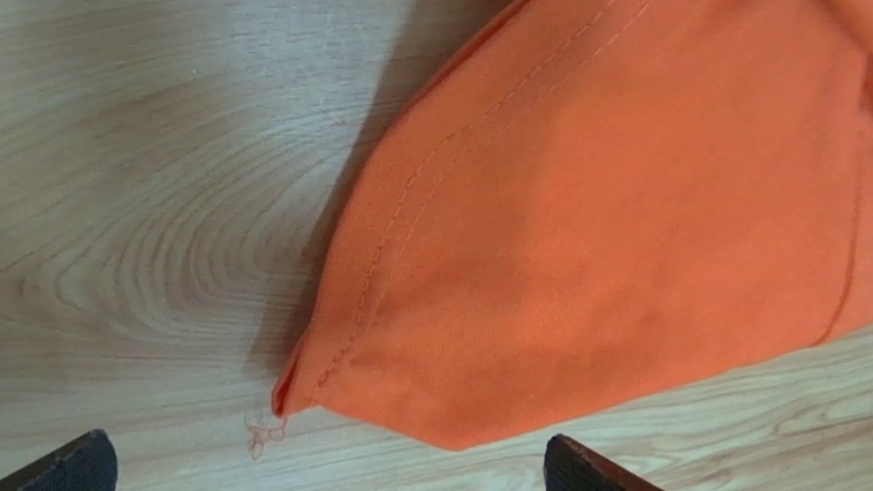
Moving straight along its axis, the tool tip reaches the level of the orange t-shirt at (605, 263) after 6.4 centimetres.
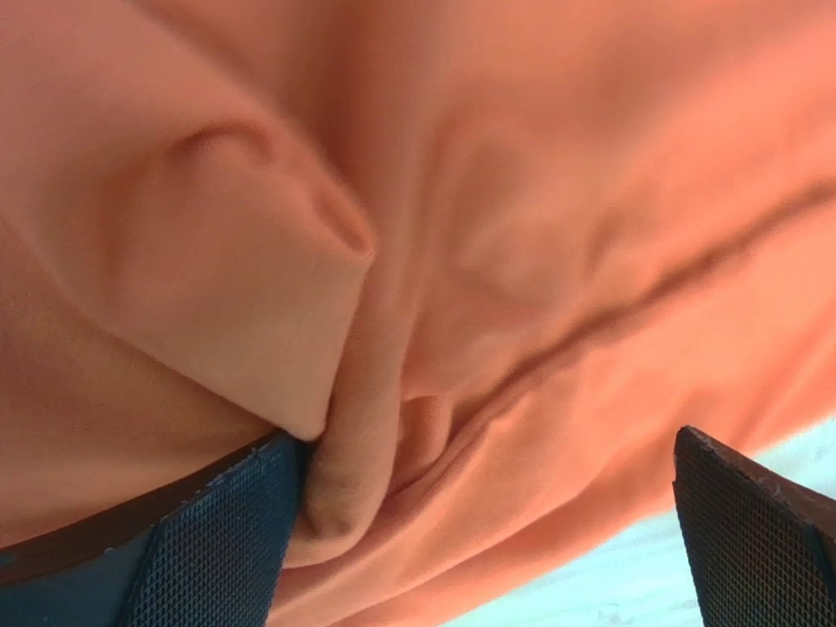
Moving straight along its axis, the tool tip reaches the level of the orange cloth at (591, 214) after 4.3 centimetres.
